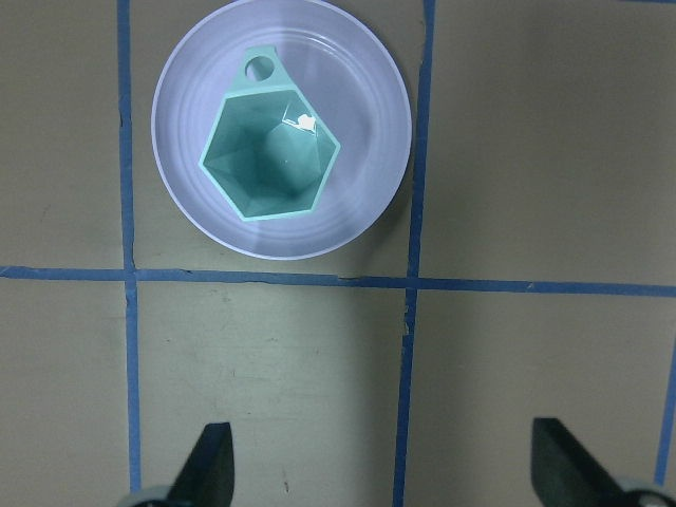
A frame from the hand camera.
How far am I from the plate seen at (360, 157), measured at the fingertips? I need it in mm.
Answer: 276 millimeters
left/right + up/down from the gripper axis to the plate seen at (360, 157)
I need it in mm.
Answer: right by 2 millimeters; up by 109 millimeters
